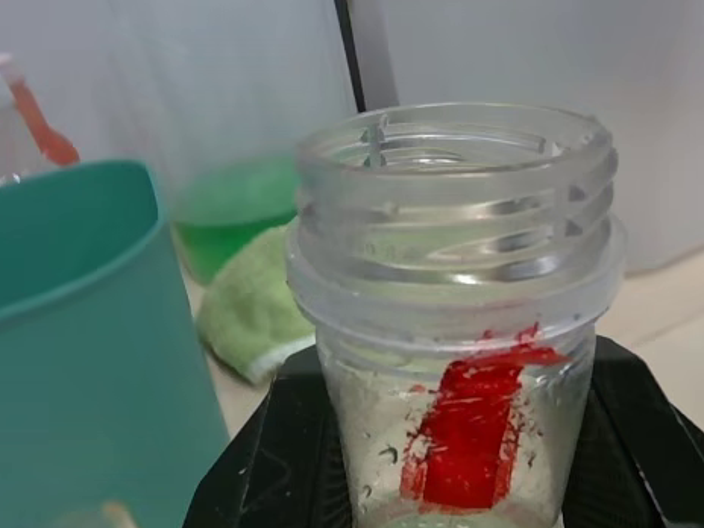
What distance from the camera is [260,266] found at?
40.2 cm

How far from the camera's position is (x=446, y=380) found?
0.06 meters

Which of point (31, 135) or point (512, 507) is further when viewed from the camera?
point (31, 135)

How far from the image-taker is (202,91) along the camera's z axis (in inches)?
16.50

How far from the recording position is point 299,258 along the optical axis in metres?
0.07

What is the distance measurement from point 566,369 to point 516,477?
1.4cm

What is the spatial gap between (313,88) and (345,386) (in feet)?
1.31

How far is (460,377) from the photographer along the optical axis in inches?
2.43

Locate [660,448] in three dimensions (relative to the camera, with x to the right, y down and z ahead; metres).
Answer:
(0.032, 0.019, 0.060)

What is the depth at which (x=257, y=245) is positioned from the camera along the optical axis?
434 mm

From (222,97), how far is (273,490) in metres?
0.40

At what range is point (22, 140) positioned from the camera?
40.3cm

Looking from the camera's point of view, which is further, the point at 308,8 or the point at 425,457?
the point at 308,8

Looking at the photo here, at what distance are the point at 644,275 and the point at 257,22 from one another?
0.31 metres

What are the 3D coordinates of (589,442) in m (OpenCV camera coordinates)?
(0.028, 0.021, 0.067)

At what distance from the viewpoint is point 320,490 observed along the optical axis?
0.201ft

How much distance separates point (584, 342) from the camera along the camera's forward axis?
0.07 metres

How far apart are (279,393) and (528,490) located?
3.2 centimetres

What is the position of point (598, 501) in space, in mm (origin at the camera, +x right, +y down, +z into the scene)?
(27, 26, 64)

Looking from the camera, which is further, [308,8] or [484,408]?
[308,8]
